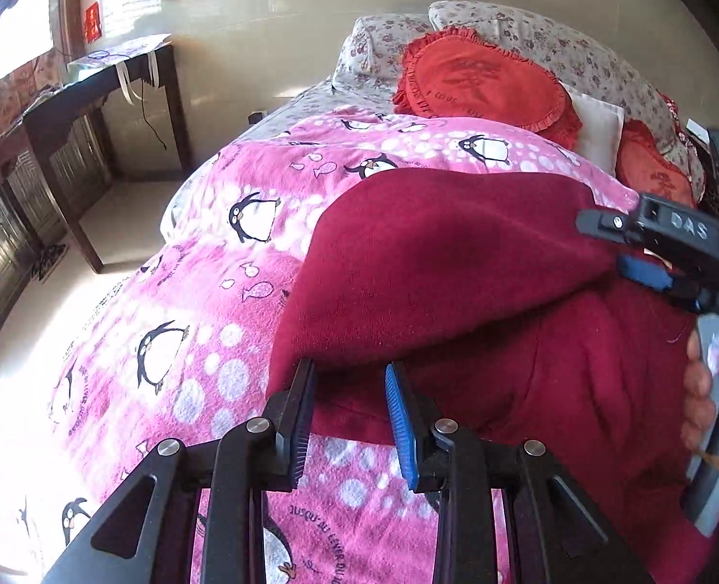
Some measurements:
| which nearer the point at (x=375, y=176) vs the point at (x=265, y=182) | The point at (x=375, y=176). |
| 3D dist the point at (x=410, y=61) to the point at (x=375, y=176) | 0.66 m. |
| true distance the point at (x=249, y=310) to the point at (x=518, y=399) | 0.16 m. |
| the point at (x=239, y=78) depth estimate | 1.00 m. |
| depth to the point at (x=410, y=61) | 0.58 m. |
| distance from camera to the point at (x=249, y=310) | 0.17 m. |
